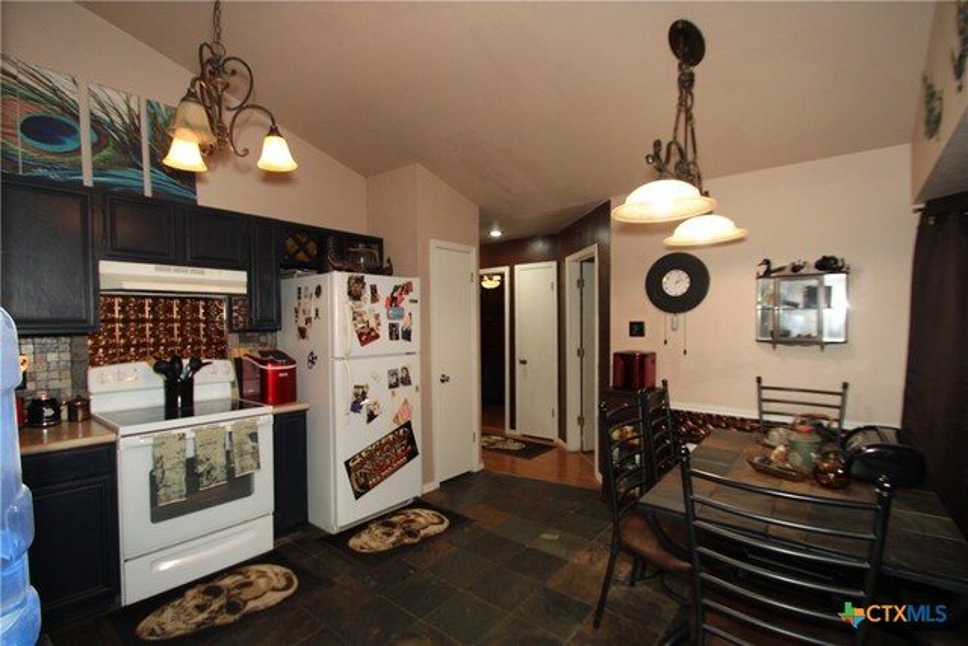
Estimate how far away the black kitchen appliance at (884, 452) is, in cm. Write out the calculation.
Endpoints: (844, 459), (925, 460)
True size: about 31.9 cm
Apparent size = sqrt((925 - 844)^2 + (460 - 459)^2) = 81 px
Focal length: about 450 px
Depth = focal length * true size / apparent size = 450 * 31.9 / 81 = 177.2 cm
